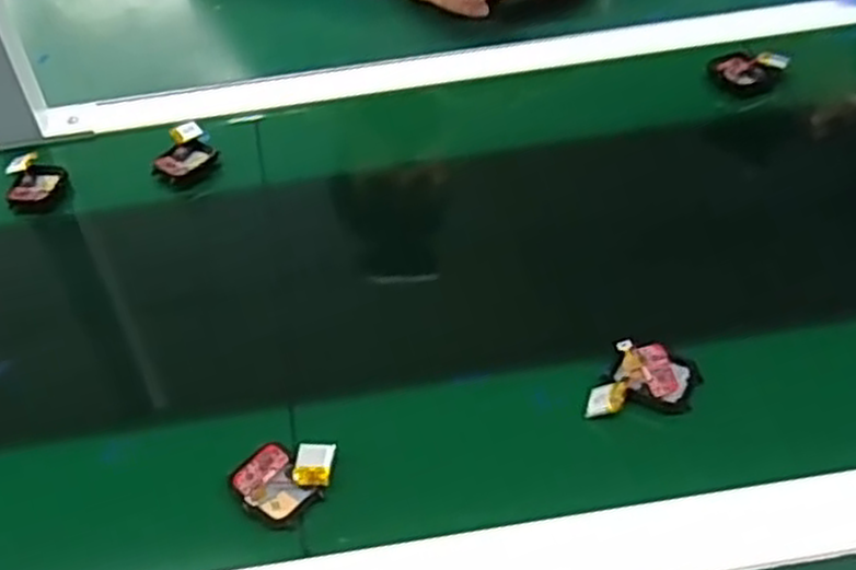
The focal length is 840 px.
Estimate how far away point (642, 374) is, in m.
0.453
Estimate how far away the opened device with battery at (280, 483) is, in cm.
43.7
